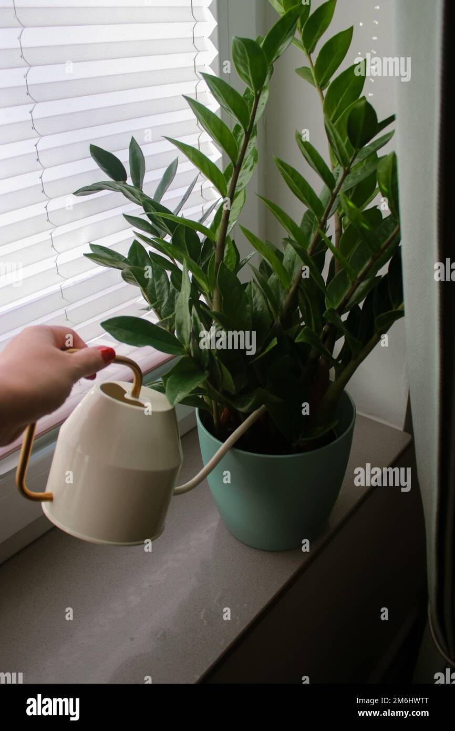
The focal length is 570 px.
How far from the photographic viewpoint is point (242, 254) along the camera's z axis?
104 centimetres

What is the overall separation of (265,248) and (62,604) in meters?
0.54

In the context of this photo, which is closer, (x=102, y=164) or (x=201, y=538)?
(x=102, y=164)

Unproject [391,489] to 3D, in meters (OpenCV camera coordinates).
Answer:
(0.30, 0.23, 1.04)

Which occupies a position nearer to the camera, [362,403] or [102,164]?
[102,164]

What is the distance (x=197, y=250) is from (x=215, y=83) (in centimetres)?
19

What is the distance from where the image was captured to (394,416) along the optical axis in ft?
3.47

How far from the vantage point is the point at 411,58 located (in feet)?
1.47

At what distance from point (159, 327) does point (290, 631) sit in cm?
53

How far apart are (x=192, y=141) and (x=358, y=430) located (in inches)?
22.9

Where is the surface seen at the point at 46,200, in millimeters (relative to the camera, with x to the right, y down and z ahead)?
(-225, -205, 704)

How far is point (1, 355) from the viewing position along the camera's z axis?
1.65 feet

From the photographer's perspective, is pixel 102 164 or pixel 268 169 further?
pixel 268 169

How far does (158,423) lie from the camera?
51cm

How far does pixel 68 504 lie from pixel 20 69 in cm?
48

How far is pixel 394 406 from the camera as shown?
105 centimetres

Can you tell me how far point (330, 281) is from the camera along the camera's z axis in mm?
623

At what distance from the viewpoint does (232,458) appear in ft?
2.17

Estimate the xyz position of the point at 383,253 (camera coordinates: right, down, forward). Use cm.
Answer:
(15, -11, 56)

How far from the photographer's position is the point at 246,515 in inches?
28.6

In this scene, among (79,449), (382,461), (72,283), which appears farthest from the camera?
(382,461)

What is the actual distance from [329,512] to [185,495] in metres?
0.27

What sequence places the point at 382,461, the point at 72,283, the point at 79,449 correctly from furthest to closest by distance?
1. the point at 382,461
2. the point at 72,283
3. the point at 79,449
